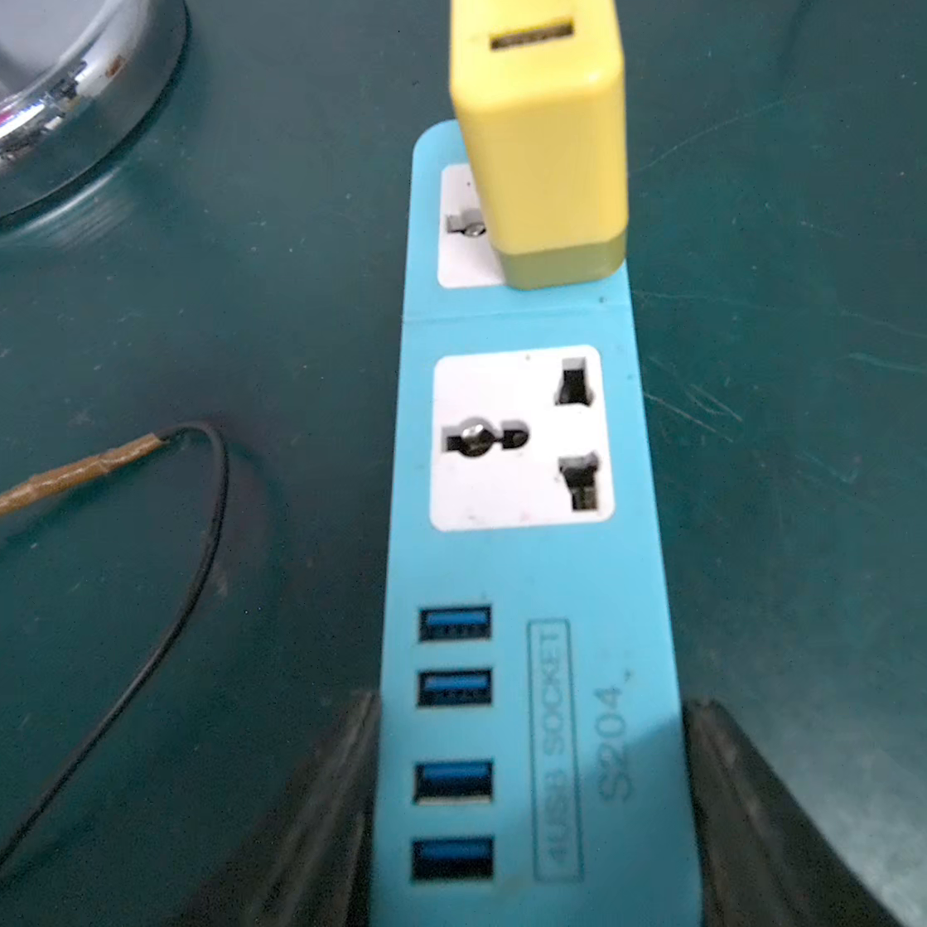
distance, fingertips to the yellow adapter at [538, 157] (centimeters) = 8.8
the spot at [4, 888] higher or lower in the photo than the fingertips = lower
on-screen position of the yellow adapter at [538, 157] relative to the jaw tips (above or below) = above
